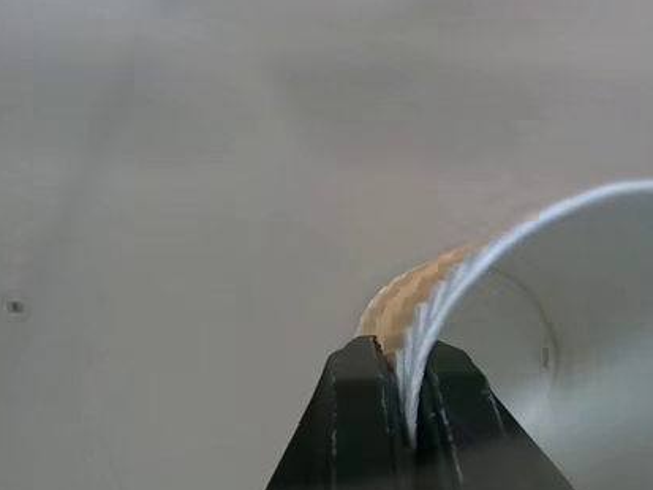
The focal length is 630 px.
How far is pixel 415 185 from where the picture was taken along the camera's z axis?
0.580 feet

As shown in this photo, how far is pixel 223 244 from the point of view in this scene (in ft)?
0.554

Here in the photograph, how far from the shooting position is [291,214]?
0.172 meters

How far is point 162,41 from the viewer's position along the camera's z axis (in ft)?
0.547

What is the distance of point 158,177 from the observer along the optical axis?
0.167 m

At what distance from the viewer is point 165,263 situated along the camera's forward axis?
167 millimetres

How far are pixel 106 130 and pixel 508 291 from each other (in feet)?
0.361

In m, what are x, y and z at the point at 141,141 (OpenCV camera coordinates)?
(-0.048, -0.027, 0.166)

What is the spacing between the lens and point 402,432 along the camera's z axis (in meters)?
0.070

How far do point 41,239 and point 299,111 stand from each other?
7.6cm

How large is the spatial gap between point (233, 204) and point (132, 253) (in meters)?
0.030

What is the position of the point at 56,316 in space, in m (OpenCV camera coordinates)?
(-0.071, 0.019, 0.162)

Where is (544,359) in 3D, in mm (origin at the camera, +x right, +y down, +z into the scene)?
(53, 28, 149)

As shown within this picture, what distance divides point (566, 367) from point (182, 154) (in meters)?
0.111

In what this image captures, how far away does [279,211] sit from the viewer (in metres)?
0.171

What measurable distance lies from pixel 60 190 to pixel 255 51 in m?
0.063

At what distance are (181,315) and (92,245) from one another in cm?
2.9

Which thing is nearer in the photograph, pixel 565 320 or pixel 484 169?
pixel 565 320

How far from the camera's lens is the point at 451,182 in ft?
0.585
